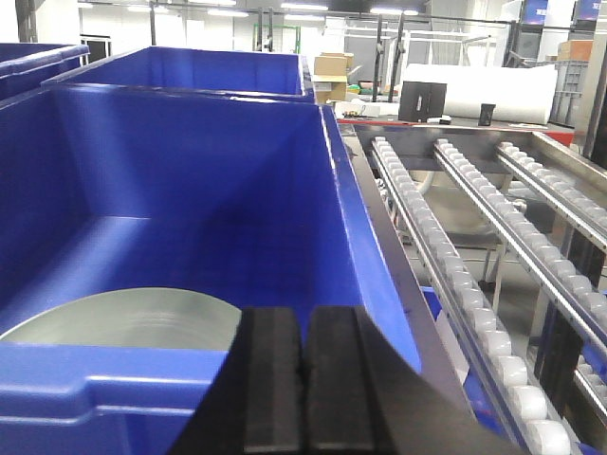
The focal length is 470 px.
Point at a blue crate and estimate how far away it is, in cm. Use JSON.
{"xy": [253, 75], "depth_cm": 99.8}
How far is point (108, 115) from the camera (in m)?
0.58
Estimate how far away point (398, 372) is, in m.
0.09
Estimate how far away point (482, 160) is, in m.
1.09
